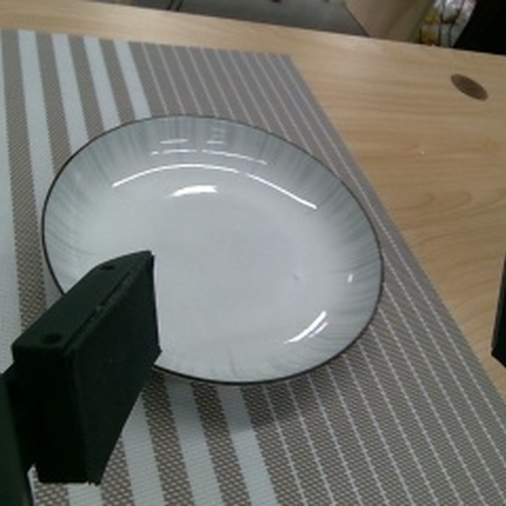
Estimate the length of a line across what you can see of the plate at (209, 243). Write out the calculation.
Physical span ≈ 17.3 cm
Edge pixels: (90, 143), (344, 348)
Span in the image = √((344 - 90)² + (348 - 143)²) = 326 px
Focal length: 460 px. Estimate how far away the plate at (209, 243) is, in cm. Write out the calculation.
Distance = focal length × physical span / span in the image = 460 × 17.3 / 326 = 24.4 cm
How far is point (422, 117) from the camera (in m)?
0.452
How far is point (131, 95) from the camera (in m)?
0.331
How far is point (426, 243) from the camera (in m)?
0.336
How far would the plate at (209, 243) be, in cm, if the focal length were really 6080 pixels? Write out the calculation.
Distance = focal length × physical span / span in the image = 6080 × 17.3 / 326 = 322.7 cm
